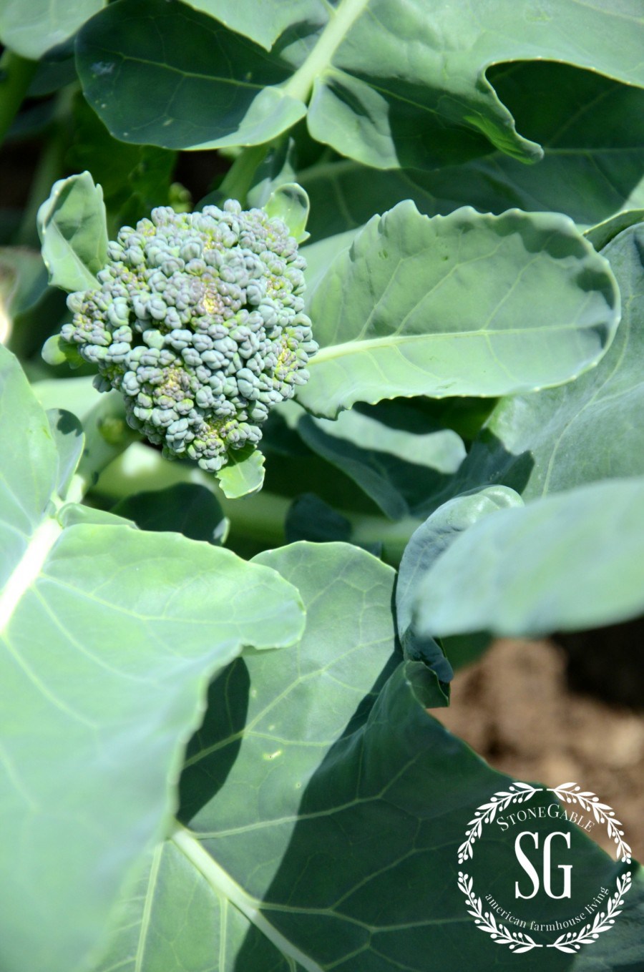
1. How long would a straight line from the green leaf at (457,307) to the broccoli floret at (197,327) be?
7.3 cm
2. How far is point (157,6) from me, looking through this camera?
36.0 cm
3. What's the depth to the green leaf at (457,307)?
32.8 cm
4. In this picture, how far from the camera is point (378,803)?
32.6 cm
